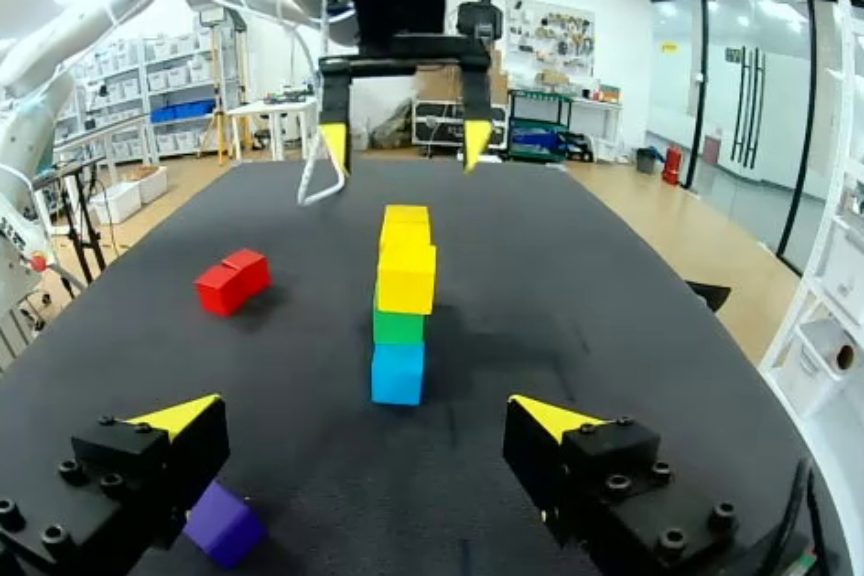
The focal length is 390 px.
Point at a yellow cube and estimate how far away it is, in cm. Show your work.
Position in the image: (407, 271)
Endpoints: (404, 311), (408, 243)
Apparent size = √((408 - 404)² + (311 - 243)²) = 68 px
True size ≈ 3.8 cm
Distance = focal length × true size / apparent size = 390 × 3.8 / 68 = 21.8 cm
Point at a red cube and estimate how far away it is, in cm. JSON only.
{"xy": [224, 284], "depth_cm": 30.4}
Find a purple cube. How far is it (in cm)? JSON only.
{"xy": [224, 525], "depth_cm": 12.8}
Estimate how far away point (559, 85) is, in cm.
390.7
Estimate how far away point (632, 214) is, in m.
2.543
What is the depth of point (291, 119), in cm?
370.1
